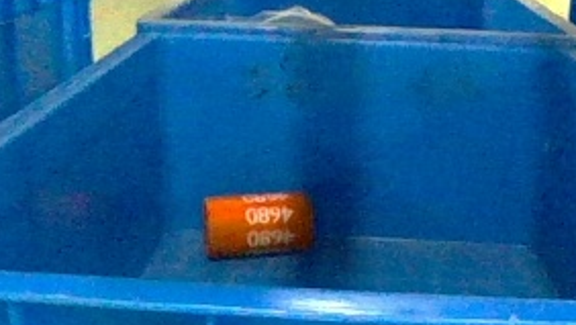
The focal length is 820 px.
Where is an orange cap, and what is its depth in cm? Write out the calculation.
Position in the image: (256, 223)
Edge pixels: (204, 228), (314, 221)
Size in pixels = √((314 - 204)² + (228 - 221)²) = 110 px
Real size ≈ 8.3 cm
Depth = focal length · real size / size in pixels = 820 · 8.3 / 110 = 61.9 cm
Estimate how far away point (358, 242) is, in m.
0.645
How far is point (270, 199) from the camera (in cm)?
60.7
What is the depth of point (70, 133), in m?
0.419
